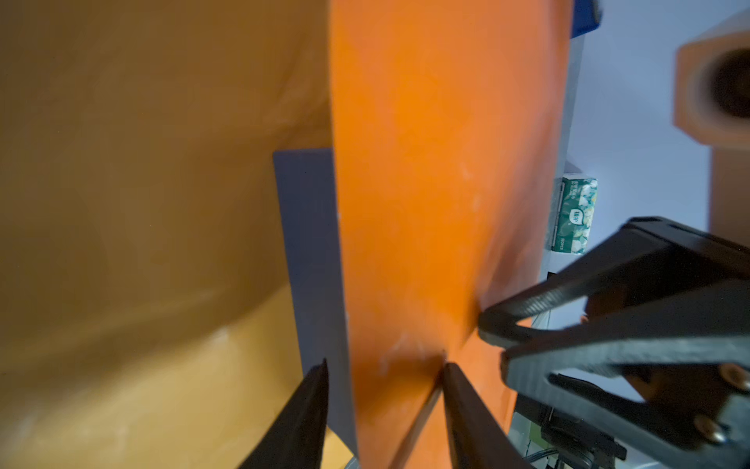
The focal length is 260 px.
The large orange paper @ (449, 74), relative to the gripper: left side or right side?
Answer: Going by the photo, right.
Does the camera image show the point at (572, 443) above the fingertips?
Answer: No.
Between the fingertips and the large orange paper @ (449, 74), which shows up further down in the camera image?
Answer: In the camera image, the fingertips appear further down.
